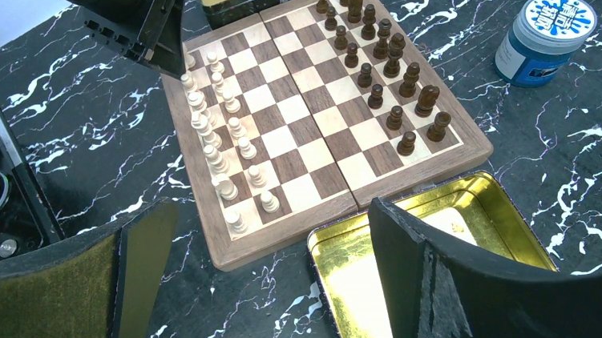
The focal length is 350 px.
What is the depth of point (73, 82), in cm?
47.5
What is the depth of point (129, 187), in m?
0.392
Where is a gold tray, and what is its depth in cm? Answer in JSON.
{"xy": [468, 204], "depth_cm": 32.6}
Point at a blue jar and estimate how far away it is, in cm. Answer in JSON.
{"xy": [555, 22], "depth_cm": 32.7}
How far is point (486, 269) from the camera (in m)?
0.071
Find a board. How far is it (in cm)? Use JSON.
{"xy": [331, 164], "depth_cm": 34.3}
